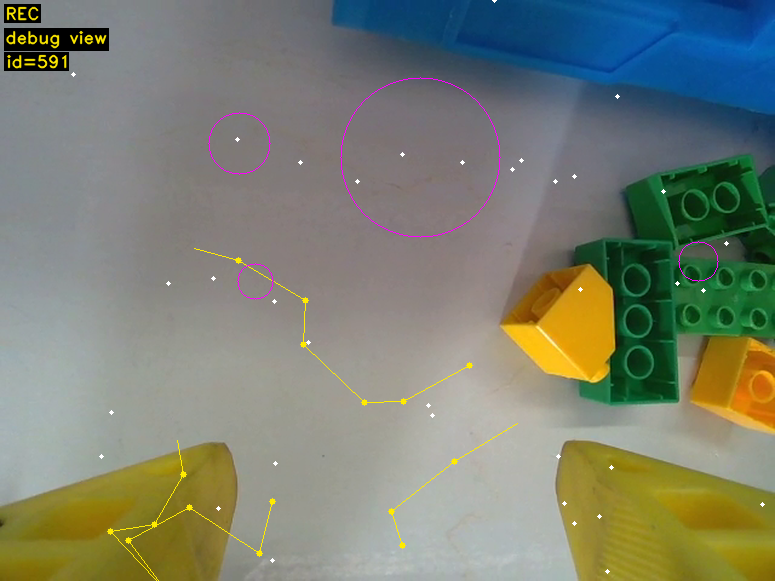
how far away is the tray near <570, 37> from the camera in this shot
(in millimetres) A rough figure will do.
169 millimetres.
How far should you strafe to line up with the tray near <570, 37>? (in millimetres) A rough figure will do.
63 millimetres to the right.
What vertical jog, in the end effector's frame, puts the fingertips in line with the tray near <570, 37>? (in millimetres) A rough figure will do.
80 millimetres up.
